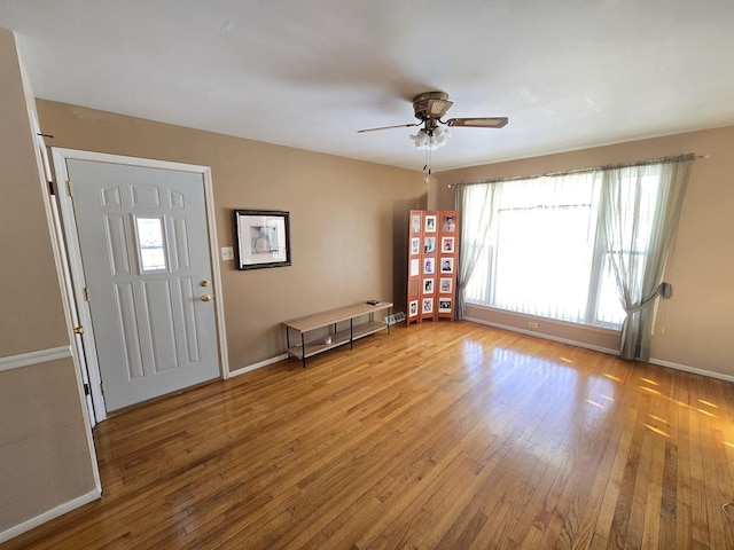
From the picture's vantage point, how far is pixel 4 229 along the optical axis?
4.53 ft

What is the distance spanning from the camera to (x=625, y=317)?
3383 mm

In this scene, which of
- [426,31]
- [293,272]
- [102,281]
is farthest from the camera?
[293,272]

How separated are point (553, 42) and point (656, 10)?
1.27ft

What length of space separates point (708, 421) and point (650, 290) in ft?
4.50

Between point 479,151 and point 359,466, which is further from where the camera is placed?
point 479,151

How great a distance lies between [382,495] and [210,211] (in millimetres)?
2709

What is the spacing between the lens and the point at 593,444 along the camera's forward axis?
2.10 m

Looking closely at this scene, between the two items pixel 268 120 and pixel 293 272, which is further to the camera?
pixel 293 272

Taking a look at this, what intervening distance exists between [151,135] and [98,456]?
247 centimetres

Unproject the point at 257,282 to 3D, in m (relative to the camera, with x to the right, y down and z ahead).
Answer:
(-1.20, 0.08, 3.19)

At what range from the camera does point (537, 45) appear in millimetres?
1532

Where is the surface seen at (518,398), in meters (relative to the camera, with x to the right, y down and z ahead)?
(1.40, 1.13, 2.67)

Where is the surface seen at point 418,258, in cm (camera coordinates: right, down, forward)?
(81, -26, 462)

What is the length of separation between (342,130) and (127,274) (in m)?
2.27

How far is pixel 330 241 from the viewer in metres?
3.84

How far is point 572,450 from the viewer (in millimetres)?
2029

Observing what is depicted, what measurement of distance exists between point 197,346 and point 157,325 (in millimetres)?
408

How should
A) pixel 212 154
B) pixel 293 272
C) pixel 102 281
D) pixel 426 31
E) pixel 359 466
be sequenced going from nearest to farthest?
pixel 426 31, pixel 359 466, pixel 102 281, pixel 212 154, pixel 293 272

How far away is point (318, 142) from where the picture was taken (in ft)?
10.5

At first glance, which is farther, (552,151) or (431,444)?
(552,151)

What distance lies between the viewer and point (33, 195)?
1.43 m

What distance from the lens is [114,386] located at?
2.43 meters
